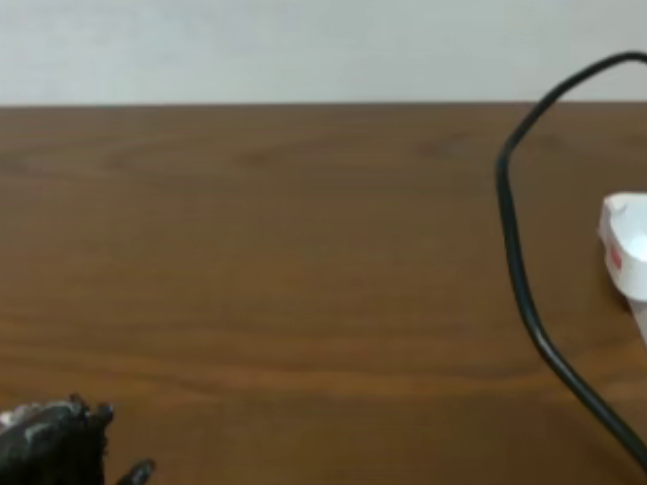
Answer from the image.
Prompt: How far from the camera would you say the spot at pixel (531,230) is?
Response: 42.9 cm

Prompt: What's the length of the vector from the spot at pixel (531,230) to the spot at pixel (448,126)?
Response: 16.6 cm

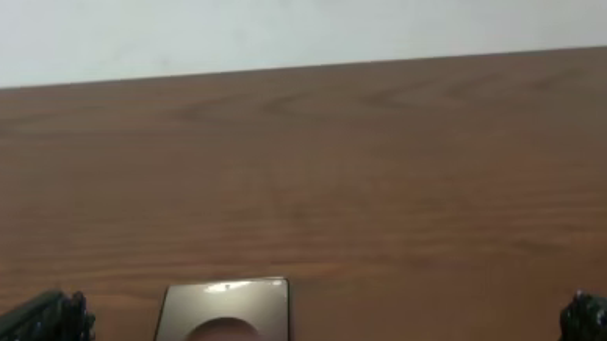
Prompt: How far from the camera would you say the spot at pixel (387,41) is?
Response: 61.9 cm

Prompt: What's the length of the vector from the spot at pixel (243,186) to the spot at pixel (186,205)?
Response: 4.7 cm

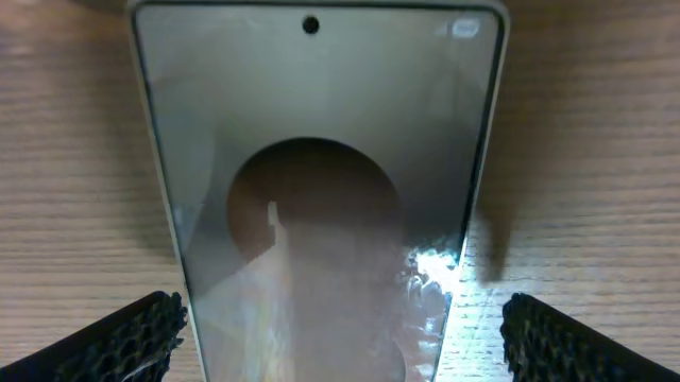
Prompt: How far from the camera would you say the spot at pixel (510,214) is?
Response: 9.4 cm

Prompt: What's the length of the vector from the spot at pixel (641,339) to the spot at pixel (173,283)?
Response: 15.1 cm

